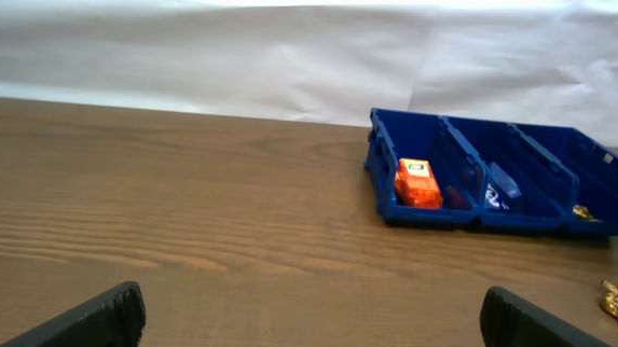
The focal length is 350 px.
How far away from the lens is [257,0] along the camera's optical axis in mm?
524

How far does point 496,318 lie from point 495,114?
2.049ft

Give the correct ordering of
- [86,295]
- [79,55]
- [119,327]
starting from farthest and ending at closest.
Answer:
[79,55] → [86,295] → [119,327]

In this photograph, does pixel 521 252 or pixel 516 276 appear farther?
pixel 521 252

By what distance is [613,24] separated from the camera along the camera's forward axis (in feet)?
1.79

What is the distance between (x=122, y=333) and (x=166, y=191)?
0.35 meters

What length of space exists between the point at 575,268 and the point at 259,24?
1.700 ft

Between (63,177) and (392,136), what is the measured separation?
42.6 cm

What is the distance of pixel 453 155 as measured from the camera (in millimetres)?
425

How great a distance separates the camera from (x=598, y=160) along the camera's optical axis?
44.3cm

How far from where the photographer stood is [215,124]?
23.03 inches

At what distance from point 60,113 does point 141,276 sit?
16.06 inches

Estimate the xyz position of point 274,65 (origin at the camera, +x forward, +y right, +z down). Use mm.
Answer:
(572, -57, -177)

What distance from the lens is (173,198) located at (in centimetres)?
40.2

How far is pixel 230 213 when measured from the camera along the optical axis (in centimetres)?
39.0

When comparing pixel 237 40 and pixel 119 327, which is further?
pixel 237 40

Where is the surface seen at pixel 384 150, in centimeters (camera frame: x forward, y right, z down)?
(42.0, 9.0, -2.8)

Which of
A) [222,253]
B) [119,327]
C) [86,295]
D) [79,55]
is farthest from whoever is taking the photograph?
[79,55]

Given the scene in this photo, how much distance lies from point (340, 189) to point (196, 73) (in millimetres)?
318

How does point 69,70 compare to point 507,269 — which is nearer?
point 507,269

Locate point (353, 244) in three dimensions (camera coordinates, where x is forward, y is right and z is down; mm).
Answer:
(368, 46, 74)

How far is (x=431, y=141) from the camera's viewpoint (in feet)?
1.60

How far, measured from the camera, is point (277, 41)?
21.78 inches
